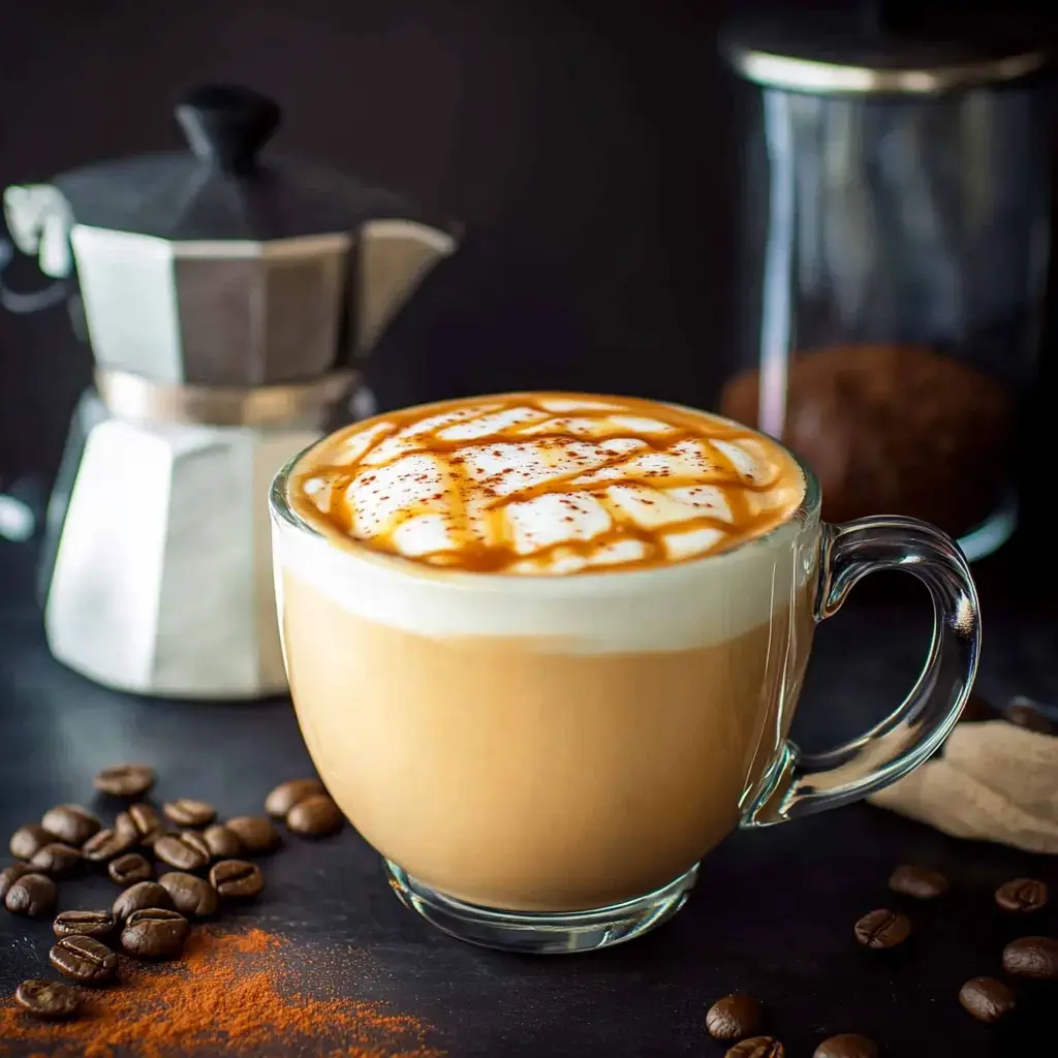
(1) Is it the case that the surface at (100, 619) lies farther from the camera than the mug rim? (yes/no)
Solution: Yes.
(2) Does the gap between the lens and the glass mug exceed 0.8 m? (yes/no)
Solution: No.
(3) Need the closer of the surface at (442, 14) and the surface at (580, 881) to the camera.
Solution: surface at (580, 881)
